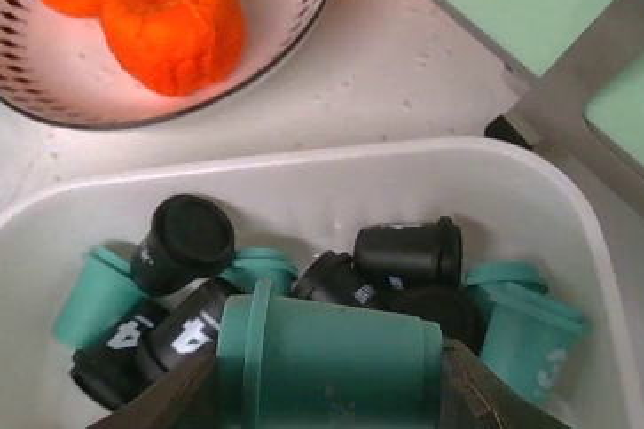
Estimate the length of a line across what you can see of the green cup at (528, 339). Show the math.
Real span ≈ 2.8 cm
Edges: (491, 317), (563, 361)
Span in pixels = √((563 - 491)² + (361 - 317)²) = 84 px
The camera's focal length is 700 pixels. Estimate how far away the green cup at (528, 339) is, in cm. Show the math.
Depth = focal length × real span / span in pixels = 700 × 2.8 / 84 = 23.3 cm
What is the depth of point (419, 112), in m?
0.354
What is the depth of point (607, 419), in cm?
23.0
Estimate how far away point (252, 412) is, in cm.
13.3
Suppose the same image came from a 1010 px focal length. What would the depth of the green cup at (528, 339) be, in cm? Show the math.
Depth = focal length × real span / span in pixels = 1010 × 2.8 / 84 = 33.7 cm
